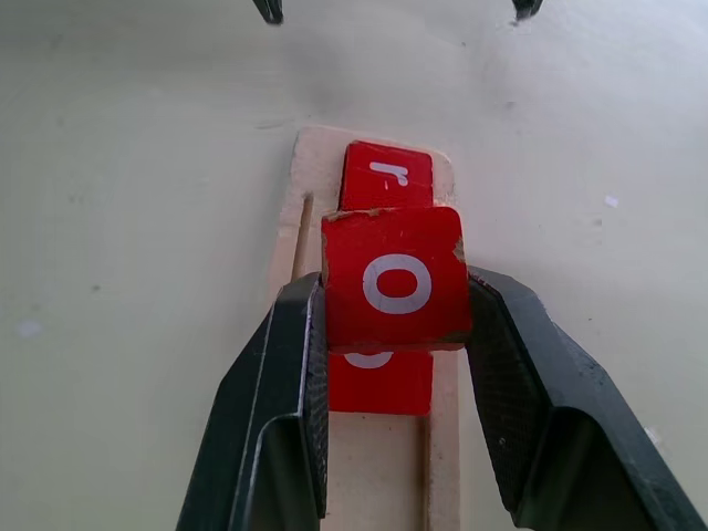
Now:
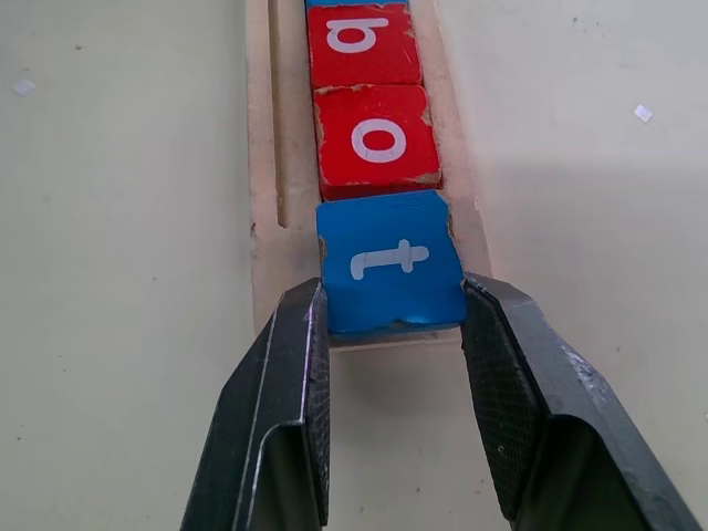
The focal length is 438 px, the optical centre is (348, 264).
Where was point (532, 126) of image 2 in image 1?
hidden
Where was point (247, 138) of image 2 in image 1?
hidden
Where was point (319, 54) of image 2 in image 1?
moved
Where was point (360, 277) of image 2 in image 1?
moved
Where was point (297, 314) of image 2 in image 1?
on the gripper
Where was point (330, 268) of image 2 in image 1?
moved
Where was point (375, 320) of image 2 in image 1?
moved
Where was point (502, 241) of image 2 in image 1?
out of view
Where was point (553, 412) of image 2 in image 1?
on the gripper
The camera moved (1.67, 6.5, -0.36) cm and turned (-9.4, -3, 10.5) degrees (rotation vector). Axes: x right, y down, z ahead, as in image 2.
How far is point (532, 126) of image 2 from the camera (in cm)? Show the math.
Same point in image 1: hidden, so can't triangulate
Depth by eye ~ 13.7 cm
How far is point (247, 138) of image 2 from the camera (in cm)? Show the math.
Same point in image 1: hidden, so can't triangulate
Depth by eye ~ 12.7 cm
